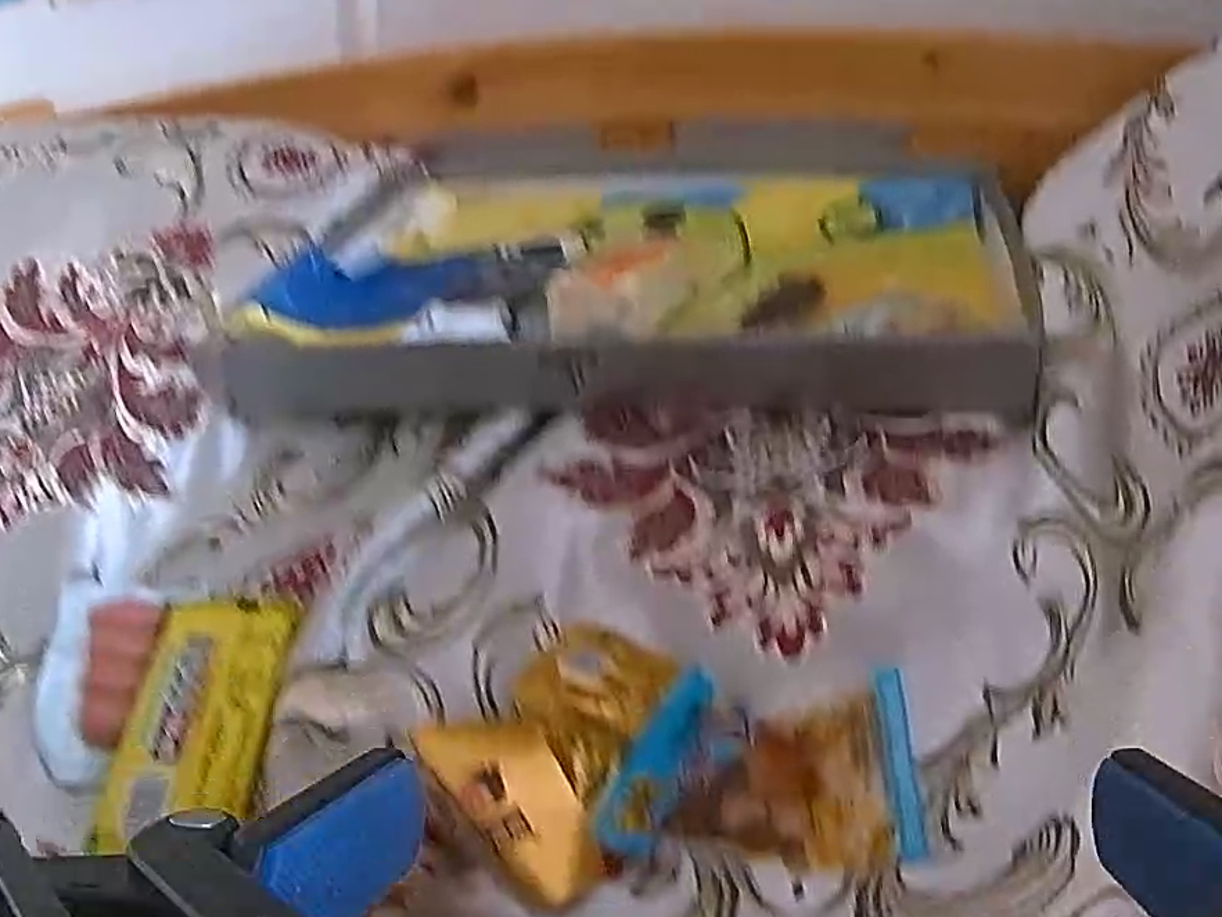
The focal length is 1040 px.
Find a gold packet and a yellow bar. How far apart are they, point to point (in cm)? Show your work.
Gold packet: at (538, 775), depth ≈ 27.3 cm
Yellow bar: at (194, 726), depth ≈ 30.5 cm
Difference in the image plane ≈ 12.8 cm
Depth difference = 30.5 − 27.3 = 3.2 cm
Straight-line distance = √(difference in the image plane² + depth difference²) = √(12.8² + 3.2²) = 13.2 cm
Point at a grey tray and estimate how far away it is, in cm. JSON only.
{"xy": [635, 373], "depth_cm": 40.2}
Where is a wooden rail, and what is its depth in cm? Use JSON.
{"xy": [690, 75], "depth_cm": 58.4}
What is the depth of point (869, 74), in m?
0.572
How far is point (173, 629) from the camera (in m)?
0.332
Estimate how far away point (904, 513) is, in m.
0.355
